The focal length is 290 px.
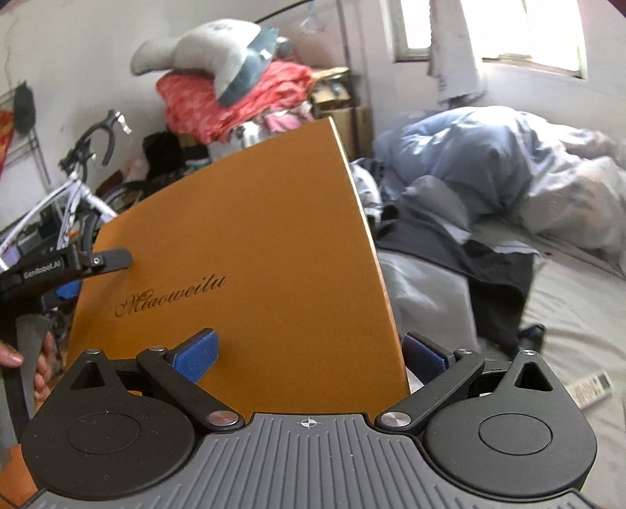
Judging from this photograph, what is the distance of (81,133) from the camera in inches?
44.09

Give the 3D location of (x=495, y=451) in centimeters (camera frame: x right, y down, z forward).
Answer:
(3.7, 3.7, 4.0)

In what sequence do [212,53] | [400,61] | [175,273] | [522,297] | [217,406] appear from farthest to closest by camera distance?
1. [400,61]
2. [212,53]
3. [522,297]
4. [175,273]
5. [217,406]

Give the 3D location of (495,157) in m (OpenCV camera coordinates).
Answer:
(0.401, -0.228, 0.508)

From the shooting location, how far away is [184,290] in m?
0.157

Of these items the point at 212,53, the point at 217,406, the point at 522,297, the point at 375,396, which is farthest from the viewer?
the point at 212,53

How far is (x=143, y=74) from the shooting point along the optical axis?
0.960 meters

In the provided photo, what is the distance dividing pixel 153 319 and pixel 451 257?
44.4 cm

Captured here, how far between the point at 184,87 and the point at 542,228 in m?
1.302

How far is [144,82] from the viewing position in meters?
1.209

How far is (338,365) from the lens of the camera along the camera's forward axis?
0.113m

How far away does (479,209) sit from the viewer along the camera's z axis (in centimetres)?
62.4

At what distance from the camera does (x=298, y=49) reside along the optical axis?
51.43 inches

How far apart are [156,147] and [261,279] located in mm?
1562

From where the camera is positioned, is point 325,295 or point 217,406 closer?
point 217,406

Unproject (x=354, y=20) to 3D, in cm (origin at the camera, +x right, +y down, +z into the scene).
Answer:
(22.0, -116.7, 104.2)

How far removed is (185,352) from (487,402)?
9.7 centimetres

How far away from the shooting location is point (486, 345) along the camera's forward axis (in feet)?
1.232

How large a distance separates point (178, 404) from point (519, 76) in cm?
126.6

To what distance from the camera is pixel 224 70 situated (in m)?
0.788

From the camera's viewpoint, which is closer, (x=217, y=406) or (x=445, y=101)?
(x=217, y=406)

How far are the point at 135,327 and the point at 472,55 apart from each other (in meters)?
1.209

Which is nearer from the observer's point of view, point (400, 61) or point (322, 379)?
point (322, 379)
